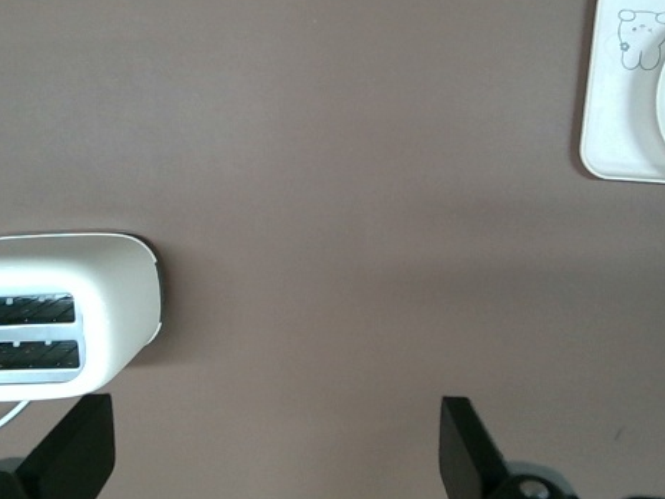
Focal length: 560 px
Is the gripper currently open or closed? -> It is open.
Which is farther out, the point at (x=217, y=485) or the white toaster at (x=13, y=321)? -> The point at (x=217, y=485), I'd say.
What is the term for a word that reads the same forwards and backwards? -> A palindrome.
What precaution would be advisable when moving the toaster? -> Unplug it and let it cool first.
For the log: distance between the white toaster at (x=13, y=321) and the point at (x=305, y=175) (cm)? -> Looks like 32.5 cm.
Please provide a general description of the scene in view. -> A white toaster with two slots lies at the left edge of a plain brownish-grey surface, and part of a white item with a cartoon animal drawing appears in the upper right corner. Two black gripper fingers are visible along the bottom edge, and the middle of the surface is clear.
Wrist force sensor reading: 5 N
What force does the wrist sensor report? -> 5 N
